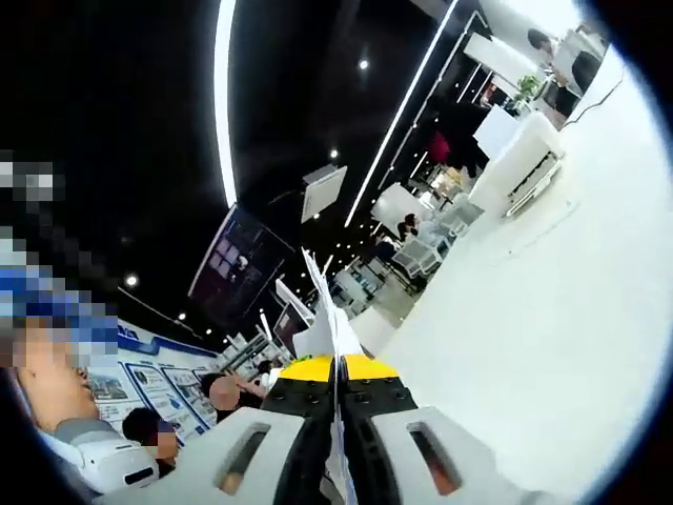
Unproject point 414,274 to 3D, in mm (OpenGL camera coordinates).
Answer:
(1345, -311, -3670)

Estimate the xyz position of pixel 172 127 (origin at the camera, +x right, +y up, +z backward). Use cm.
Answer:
(-152.4, 119.1, -136.5)

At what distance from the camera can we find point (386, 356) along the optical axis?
2.170ft

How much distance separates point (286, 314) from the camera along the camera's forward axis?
93.5 cm

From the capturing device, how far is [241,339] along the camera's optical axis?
175.22 inches

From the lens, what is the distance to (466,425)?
0.559 feet

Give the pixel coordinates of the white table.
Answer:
[547, 316]

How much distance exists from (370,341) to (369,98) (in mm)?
3556

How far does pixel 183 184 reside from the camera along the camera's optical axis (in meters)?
1.912

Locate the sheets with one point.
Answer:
[326,305]

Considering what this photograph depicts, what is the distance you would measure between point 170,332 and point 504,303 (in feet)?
14.281

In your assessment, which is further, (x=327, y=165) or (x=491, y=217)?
(x=327, y=165)

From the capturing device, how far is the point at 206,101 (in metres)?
1.426

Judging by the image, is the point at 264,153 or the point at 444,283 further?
the point at 264,153

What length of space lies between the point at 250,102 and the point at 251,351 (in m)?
4.889

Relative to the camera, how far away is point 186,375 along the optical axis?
2.370 metres

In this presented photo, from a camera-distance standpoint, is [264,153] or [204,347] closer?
[264,153]

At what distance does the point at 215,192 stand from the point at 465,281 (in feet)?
8.880

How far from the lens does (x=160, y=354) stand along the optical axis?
2057 mm
